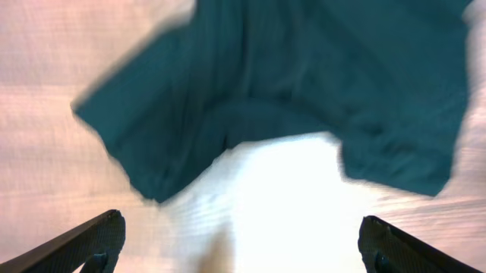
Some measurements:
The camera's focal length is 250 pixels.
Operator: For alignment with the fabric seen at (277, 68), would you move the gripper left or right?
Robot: right
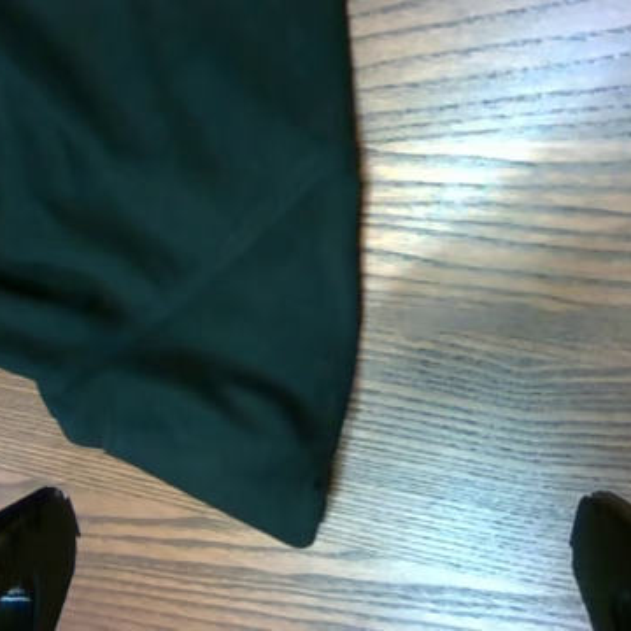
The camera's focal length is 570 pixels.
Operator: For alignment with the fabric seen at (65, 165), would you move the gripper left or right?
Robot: left
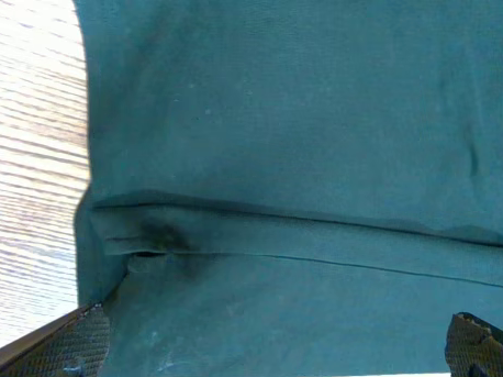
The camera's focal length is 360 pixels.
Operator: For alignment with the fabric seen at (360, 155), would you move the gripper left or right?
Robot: right
